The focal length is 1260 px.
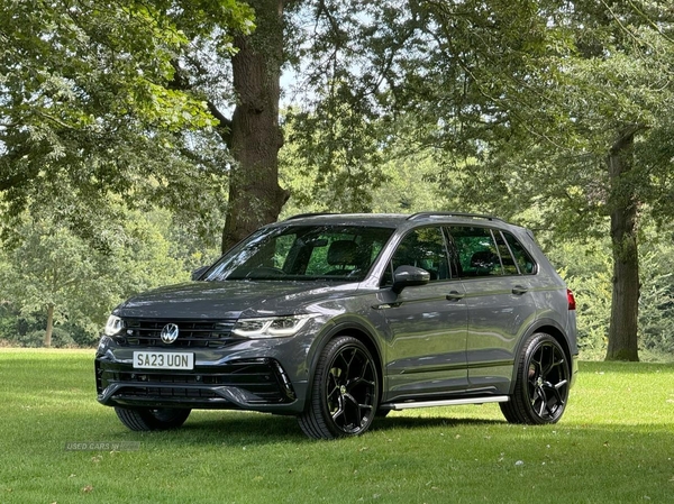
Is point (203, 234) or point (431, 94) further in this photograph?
point (431, 94)

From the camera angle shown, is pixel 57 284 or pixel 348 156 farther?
pixel 57 284

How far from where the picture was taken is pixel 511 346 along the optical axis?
11367mm

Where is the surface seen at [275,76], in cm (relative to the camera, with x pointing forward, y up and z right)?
(2236, 311, -109)

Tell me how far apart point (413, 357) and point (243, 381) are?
67.5 inches

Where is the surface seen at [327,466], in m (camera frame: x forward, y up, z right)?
(8.05, -1.37, -0.06)

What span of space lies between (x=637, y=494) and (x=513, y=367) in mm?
4551

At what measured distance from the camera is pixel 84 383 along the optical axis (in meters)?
18.5

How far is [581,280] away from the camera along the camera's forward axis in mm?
77188

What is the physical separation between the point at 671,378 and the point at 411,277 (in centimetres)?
1187

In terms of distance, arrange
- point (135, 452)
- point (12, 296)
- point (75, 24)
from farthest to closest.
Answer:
point (12, 296)
point (75, 24)
point (135, 452)

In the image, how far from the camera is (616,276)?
3359 centimetres

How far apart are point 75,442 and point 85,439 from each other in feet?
0.88

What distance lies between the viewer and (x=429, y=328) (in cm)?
1055

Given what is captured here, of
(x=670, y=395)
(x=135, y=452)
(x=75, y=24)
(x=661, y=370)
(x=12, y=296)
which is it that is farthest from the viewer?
(x=12, y=296)

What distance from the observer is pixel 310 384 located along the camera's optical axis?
941 centimetres

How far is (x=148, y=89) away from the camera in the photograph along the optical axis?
1845 cm

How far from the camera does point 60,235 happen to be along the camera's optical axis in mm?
67125

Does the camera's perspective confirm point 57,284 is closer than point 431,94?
No

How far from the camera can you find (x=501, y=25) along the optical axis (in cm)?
2120

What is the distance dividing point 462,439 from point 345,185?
66.8 feet

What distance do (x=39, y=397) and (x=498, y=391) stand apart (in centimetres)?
645

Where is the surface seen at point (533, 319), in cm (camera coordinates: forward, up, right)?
(1160, -62, 181)
